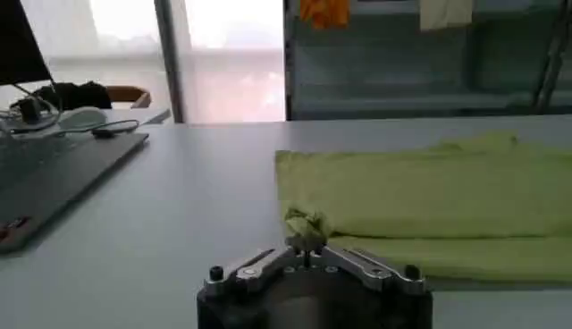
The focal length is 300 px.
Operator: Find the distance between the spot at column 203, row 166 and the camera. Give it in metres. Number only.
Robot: 0.452
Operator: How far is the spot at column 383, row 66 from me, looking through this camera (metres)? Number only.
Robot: 1.514
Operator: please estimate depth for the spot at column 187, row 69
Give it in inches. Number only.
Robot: 69.3
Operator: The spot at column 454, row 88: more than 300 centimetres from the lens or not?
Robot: no
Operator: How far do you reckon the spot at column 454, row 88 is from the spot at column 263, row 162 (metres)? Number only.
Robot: 1.354
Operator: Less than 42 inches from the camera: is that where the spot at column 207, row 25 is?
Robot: no
